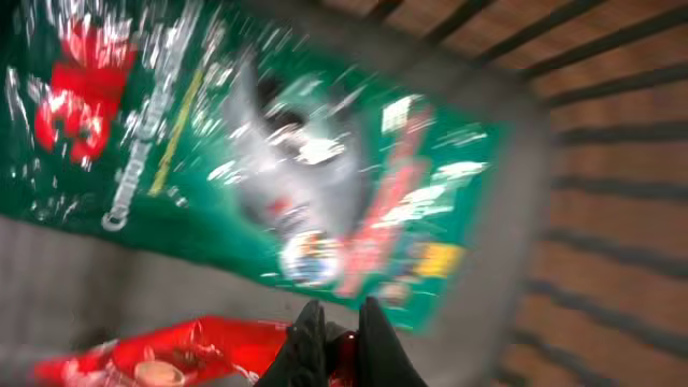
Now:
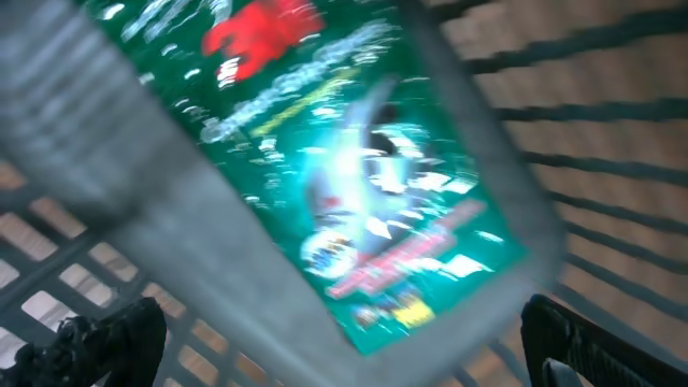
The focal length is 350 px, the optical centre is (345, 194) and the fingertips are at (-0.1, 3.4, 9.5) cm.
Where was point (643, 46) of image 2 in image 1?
out of view
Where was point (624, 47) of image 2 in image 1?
out of view
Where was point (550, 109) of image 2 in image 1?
out of view
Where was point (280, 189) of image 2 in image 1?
[219, 229]
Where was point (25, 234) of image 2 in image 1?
out of view
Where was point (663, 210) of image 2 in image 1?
out of view
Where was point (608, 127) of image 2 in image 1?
out of view
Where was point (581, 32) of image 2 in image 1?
out of view
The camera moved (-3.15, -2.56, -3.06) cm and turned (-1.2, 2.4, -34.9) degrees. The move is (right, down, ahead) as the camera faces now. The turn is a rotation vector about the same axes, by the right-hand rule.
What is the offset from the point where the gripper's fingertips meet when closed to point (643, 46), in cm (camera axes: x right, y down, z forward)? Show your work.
Match in image 1: out of view, so can't triangulate
Depth ≈ 12.3 cm
Right of the camera ≈ 10.6 cm
Down from the camera ≈ -5.3 cm
From the fingertips = (right, down, depth) - fingertips = (10.6, -5.3, 12.3) - (-0.1, 3.4, 9.5) = (10.7, -8.7, 2.8) cm
Between the fingers? no
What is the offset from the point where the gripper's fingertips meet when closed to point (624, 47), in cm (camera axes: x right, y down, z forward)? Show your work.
Match in image 1: out of view, so can't triangulate
Depth ≈ 12.8 cm
Right of the camera = (x - centre x) · depth / focal length = (624 - 345) · 12.8 / 350 = 10.2 cm
Down from the camera = (y - centre y) · depth / focal length = (47 - 194) · 12.8 / 350 = -5.4 cm
From the fingertips = (right, down, depth) - fingertips = (10.2, -5.4, 12.8) - (-0.1, 3.4, 9.5) = (10.3, -8.8, 3.3) cm
Between the fingers? no
